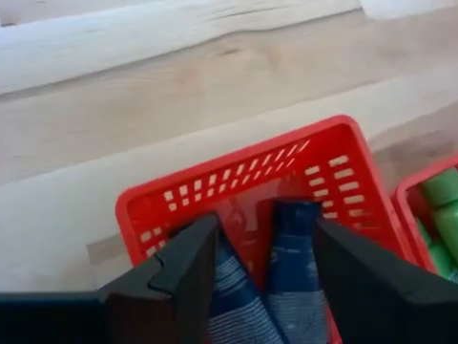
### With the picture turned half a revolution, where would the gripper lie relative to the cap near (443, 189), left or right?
right

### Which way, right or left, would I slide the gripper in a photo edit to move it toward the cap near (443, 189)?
right

